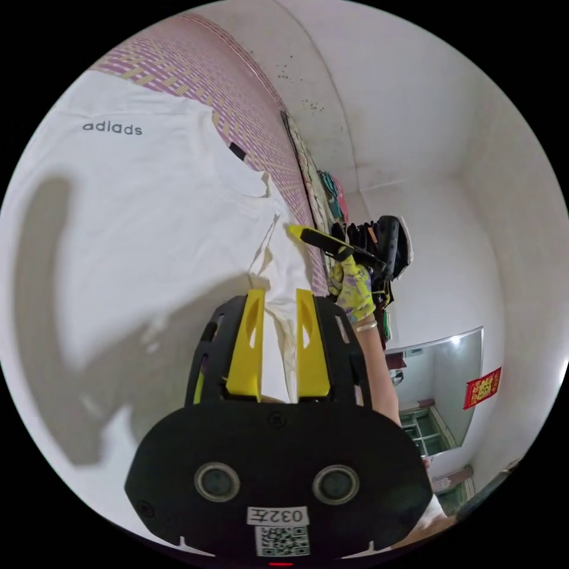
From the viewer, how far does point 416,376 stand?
3764mm

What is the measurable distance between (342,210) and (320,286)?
1756 mm

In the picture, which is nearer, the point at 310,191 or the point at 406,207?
the point at 310,191

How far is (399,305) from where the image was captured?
192.3 cm

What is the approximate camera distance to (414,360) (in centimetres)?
385.3

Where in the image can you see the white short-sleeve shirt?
(136,195)

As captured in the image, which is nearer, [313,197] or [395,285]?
[313,197]

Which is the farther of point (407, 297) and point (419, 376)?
point (419, 376)

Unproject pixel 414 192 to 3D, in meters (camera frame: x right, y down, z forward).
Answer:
(1.984, -1.516, 1.839)

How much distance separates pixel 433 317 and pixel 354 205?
6.483 feet

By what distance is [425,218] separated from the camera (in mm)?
1777

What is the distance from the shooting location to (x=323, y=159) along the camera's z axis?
1639 mm

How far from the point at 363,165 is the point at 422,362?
209.24 inches

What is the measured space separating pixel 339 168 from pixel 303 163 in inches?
52.96

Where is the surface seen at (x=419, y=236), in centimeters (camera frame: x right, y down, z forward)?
(187.2, -76.4, 182.4)

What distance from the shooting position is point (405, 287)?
189.7cm

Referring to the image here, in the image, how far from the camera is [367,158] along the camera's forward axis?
62.44 inches

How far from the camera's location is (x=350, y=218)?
2.254 m
